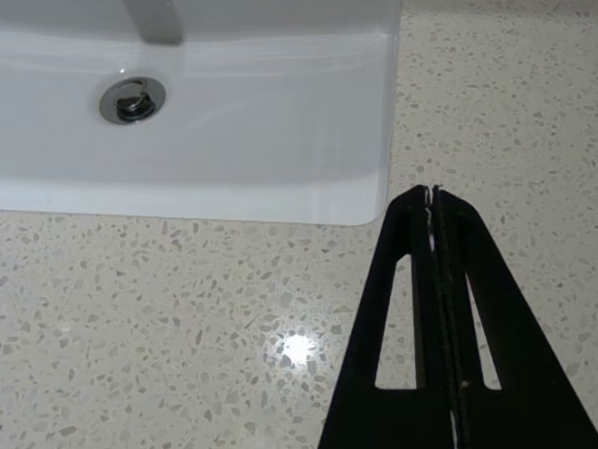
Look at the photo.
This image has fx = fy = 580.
Subtracting the depth of the point at x=536, y=269 from that of the point at x=38, y=68 gives 34.6cm.
The camera is separated from the basin seen at x=77, y=38 by 60.1cm.
The point at x=573, y=109 lies at roughly 29.9cm from the camera.
The point at x=294, y=141 is at a depth of 49.7cm.
The nearer to the camera, of the point at x=505, y=31 and the point at x=309, y=108, is the point at x=505, y=31.
